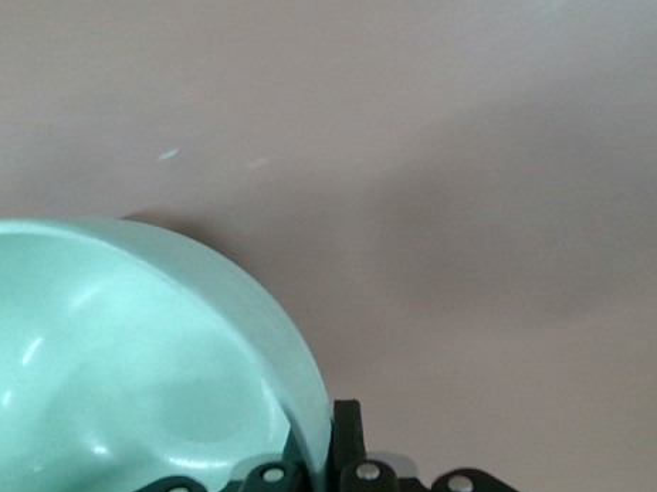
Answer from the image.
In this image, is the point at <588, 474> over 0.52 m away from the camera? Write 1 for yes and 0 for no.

0

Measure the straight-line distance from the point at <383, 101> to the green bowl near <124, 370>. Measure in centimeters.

It comes to 20.8 cm.

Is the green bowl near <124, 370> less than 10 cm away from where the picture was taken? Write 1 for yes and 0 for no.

0

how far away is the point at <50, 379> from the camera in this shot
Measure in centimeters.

I'd estimate 18.0 cm.

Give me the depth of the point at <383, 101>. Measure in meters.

About 0.318 m.

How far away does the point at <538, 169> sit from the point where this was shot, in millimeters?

Its depth is about 313 mm.

